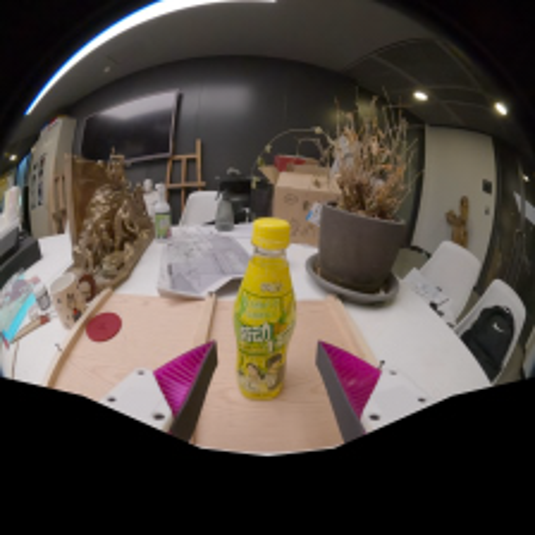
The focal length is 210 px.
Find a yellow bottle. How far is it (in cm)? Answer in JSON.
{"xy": [263, 306], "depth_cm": 17.7}
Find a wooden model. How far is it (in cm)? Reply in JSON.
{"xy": [111, 223], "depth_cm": 51.9}
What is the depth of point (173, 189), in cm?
218.4
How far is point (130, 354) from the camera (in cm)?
26.9
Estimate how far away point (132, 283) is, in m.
0.472
